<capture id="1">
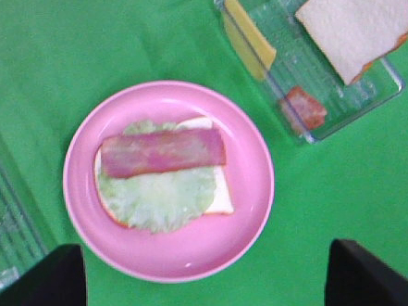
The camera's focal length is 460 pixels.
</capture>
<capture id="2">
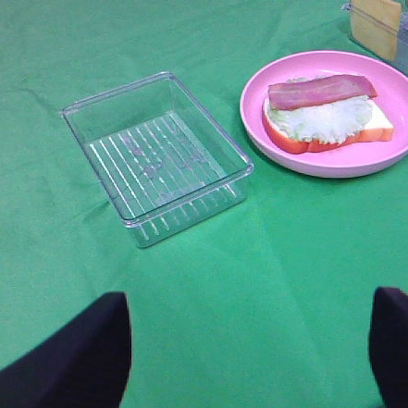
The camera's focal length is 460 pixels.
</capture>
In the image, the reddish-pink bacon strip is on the right.
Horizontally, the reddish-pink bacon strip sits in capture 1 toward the left.
